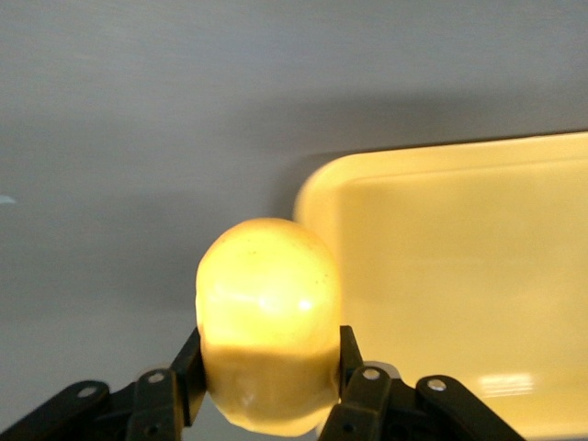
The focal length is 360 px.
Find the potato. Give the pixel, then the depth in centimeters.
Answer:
(266,303), 11.9 centimeters

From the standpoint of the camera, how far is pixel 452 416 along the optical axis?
9.4 cm

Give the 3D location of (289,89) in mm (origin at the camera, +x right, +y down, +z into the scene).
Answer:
(-4, -78, 206)

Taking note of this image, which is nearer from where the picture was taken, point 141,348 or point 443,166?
point 443,166

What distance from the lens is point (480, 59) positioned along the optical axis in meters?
0.200

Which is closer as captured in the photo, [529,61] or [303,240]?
[303,240]

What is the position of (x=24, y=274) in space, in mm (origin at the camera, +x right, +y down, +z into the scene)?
(-197, 36, 255)

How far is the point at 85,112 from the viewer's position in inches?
8.21

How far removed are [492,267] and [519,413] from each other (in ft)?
0.453

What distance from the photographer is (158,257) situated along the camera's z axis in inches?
9.88

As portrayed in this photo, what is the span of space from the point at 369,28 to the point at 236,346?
176mm

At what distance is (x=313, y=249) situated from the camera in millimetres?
132

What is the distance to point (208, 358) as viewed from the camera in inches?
5.18

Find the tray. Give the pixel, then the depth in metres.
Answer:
(459, 276), 0.256 metres

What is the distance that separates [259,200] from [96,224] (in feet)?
0.367

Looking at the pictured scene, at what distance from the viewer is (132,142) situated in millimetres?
217

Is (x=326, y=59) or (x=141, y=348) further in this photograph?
(x=141, y=348)

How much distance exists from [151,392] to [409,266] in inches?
7.47

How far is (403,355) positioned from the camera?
0.286 metres
